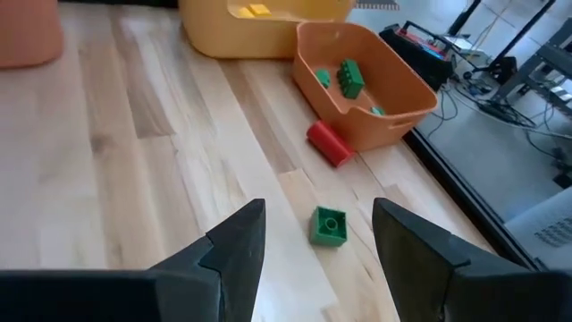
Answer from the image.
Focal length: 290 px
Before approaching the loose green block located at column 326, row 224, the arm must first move 1 in to the right and 4 in down.
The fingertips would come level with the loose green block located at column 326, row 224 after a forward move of 6 in.
